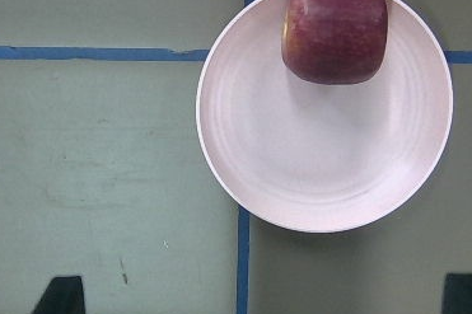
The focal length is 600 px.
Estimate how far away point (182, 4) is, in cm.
46.8
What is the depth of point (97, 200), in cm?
50.1
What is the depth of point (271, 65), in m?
0.47
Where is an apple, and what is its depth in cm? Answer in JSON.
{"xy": [333, 31], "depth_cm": 39.1}
